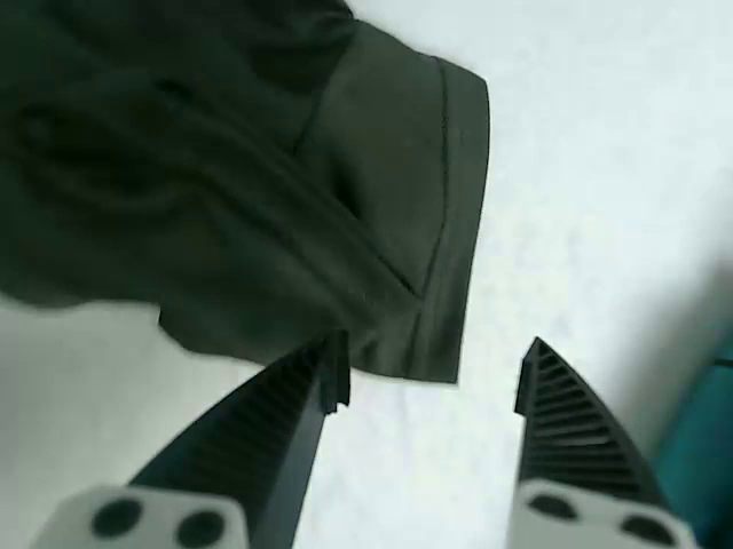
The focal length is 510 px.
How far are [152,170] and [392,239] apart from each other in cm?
8.7

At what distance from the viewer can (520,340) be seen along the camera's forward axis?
0.199 m

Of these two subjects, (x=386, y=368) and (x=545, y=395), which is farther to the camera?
(x=386, y=368)

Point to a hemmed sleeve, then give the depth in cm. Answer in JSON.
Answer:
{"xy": [424, 229], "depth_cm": 19.1}

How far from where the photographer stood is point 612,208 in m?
0.197

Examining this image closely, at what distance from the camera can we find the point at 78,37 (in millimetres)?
177

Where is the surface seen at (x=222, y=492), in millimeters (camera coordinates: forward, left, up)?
(81, 24, -34)

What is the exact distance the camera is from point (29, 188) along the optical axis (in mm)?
174

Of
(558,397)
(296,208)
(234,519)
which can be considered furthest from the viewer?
(296,208)

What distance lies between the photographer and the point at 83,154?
178 millimetres

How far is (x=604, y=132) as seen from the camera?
0.195 metres

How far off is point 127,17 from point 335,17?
0.071m

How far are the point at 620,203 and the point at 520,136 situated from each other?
0.151ft

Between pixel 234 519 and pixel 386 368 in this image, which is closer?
pixel 234 519

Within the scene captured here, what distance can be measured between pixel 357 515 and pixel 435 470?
0.034m

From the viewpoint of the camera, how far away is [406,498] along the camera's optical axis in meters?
0.200

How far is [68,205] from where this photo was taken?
0.176m

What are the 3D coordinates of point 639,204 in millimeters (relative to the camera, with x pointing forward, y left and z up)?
(198, -100, 27)
